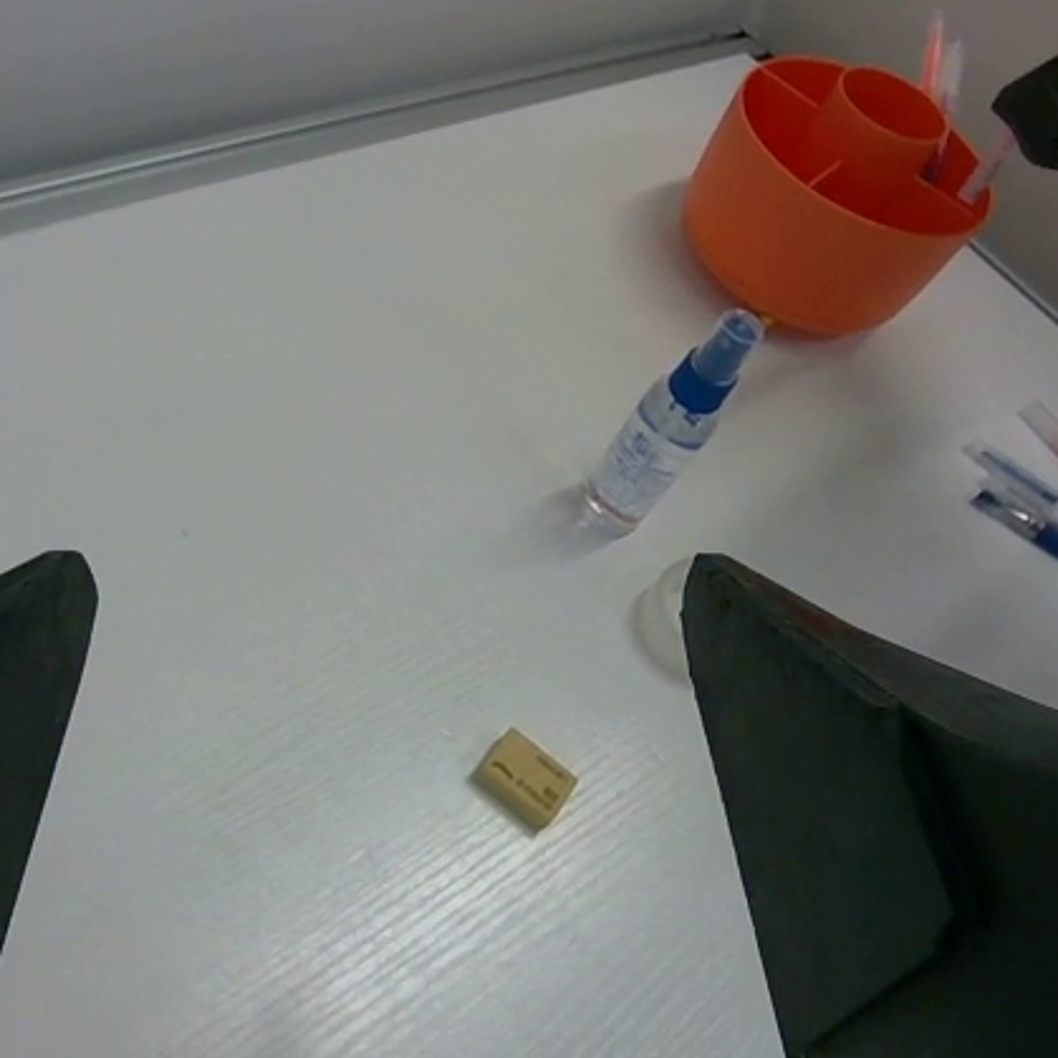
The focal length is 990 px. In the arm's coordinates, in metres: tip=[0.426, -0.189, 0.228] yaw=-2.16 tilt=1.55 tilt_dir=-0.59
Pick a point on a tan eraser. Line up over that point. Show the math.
Tan eraser: at (529, 778)
Where the gripper would land: (252, 926)
Gap right in the picture ≈ 0.096 m
Gap up in the picture ≈ 0.053 m
Picture right, in the arm's axes = (cos(yaw), sin(yaw)) = (cos(-2.16), sin(-2.16)) = (-0.556, -0.831)
Picture up, in the arm's axes = (-sin(yaw), cos(yaw)) = (0.831, -0.556)
Move = gap right × picture right + gap up × picture up = 0.096 × (-0.556, -0.831) + 0.053 × (0.831, -0.556) = (-0.009, -0.109) m
Target = tip + move = (0.426, -0.189) + (-0.009, -0.109) = (0.417, -0.298) m
Length of the move = √((-0.009)² + (-0.109)²) = 0.109 m
Lined up already (within 0.02 m)? 0.109 ≥ 0.02, so no
